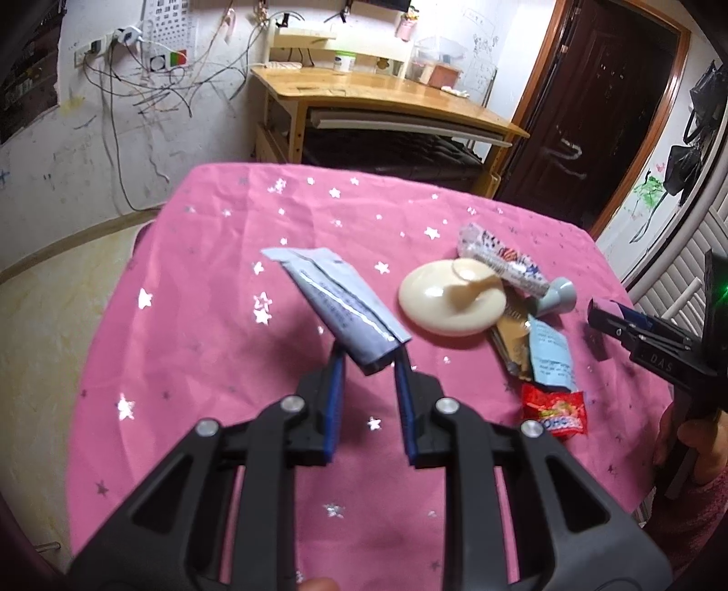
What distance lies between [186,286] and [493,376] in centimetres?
20.8

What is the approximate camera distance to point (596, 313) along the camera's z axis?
0.189 metres

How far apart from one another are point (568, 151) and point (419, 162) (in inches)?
54.43

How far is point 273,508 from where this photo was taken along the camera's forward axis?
0.136 feet

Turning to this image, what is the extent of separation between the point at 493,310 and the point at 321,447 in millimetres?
147

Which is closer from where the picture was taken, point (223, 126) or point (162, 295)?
point (162, 295)

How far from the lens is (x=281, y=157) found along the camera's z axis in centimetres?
85.4

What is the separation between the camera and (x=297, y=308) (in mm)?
166

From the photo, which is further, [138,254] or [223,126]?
[223,126]

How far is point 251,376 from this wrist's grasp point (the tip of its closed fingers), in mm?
61

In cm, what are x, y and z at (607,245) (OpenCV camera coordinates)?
(137.5, -24.1, 116.4)

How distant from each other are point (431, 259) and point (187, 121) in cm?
130.8

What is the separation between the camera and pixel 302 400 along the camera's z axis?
7.9cm

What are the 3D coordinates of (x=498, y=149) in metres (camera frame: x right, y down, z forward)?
(0.636, -0.670, 1.141)

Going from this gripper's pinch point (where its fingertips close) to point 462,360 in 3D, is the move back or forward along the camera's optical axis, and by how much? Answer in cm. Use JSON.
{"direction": "forward", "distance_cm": 3.5}

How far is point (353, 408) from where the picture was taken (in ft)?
0.438

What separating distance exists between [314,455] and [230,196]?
23.0cm

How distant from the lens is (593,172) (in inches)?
58.29

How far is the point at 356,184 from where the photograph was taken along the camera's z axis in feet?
0.894

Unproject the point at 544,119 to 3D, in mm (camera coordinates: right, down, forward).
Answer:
(1187, -1130, 1360)

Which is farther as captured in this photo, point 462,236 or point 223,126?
point 223,126

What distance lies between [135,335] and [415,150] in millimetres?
1201

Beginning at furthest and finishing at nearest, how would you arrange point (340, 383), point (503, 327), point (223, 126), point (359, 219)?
point (223, 126) > point (359, 219) > point (503, 327) > point (340, 383)

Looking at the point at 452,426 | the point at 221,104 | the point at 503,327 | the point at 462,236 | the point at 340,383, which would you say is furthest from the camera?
the point at 221,104

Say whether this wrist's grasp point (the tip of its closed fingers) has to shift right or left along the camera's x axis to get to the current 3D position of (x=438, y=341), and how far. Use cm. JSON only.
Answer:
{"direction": "right", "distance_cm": 4.5}

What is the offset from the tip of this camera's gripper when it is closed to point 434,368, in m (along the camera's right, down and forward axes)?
(0.040, 0.013, 0.028)

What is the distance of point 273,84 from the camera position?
2.001ft
